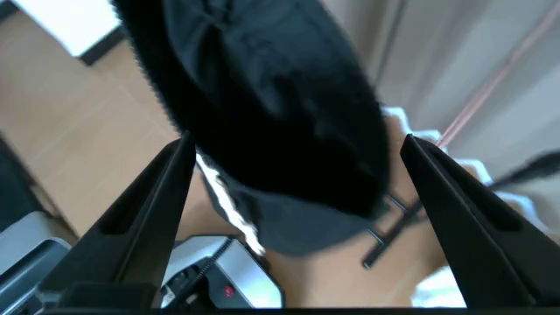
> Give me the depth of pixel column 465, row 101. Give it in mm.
1021
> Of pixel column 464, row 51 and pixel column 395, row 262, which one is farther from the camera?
pixel column 395, row 262
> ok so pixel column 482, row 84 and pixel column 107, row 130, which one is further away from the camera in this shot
pixel column 107, row 130
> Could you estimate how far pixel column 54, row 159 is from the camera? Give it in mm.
1427
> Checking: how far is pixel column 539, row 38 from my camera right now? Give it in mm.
688
